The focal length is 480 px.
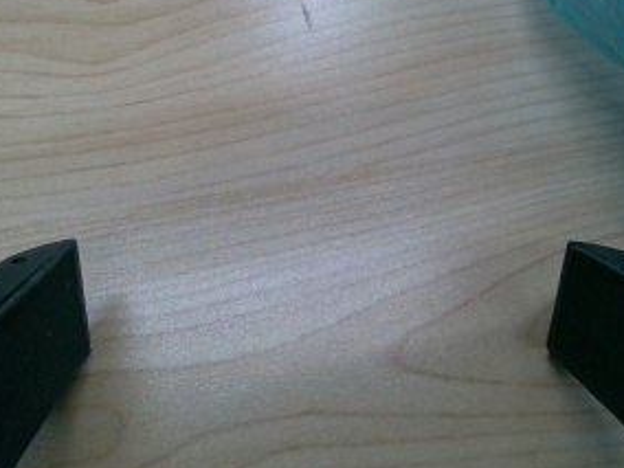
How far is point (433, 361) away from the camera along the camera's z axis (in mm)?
133

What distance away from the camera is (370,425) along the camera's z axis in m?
0.126

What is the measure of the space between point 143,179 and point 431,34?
4.44 inches

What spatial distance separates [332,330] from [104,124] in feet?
0.313

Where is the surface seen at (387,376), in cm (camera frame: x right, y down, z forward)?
(2.0, 3.8, 13.1)

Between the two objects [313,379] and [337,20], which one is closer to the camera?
[313,379]

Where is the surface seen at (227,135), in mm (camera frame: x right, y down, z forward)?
(-27, -32, 150)

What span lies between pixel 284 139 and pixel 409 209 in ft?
0.147

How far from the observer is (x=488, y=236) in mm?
149

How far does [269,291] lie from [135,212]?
4.6cm

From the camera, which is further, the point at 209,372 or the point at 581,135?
the point at 581,135

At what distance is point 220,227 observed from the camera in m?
0.140

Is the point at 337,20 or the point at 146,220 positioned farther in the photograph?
the point at 337,20

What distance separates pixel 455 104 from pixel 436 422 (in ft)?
0.331

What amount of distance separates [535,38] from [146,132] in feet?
0.464

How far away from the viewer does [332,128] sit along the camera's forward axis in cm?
15.5

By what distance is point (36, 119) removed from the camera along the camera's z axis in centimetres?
14.4

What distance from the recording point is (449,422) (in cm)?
12.8

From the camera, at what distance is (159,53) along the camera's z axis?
15.8 cm

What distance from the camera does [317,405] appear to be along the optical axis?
0.126 m

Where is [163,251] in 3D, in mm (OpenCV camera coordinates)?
(-43, 5, 136)
